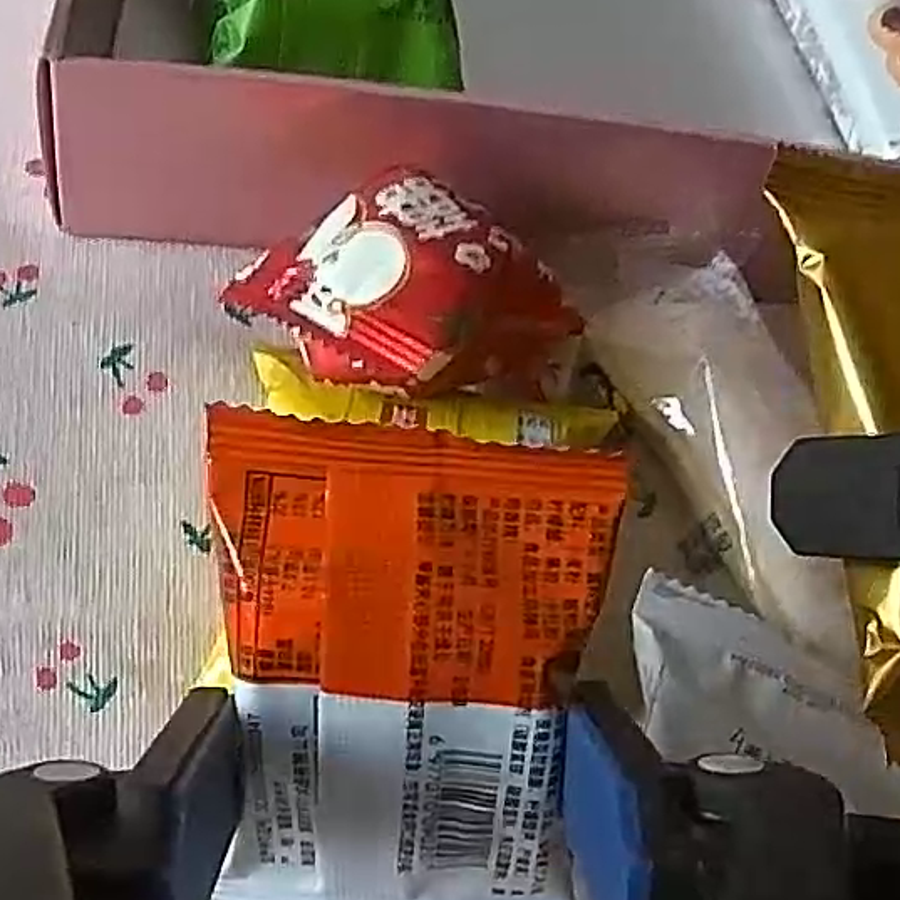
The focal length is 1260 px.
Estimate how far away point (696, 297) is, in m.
0.226
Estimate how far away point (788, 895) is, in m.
0.079
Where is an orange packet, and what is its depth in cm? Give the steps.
Position in the image: (408, 579)
Opposite edges: (400, 704), (420, 424)
Apparent size = √((420 − 400)² + (704 − 424)²) = 281 px
Actual size ≈ 3.1 cm
Distance = focal length × actual size ÷ apparent size = 1260 × 3.1 ÷ 281 = 13.9 cm
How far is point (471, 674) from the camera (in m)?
0.137
